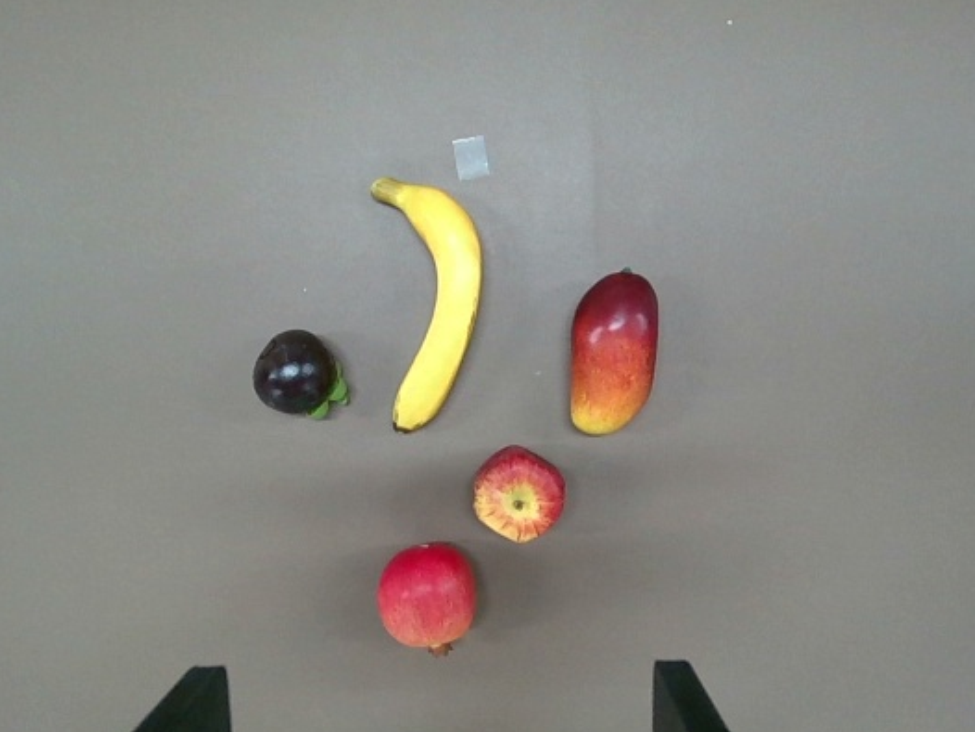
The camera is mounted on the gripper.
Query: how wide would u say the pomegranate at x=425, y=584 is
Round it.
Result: 7 cm
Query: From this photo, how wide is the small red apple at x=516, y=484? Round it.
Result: 7 cm
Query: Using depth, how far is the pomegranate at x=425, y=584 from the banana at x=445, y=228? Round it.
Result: 26 cm
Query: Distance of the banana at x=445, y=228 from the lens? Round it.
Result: 52 cm
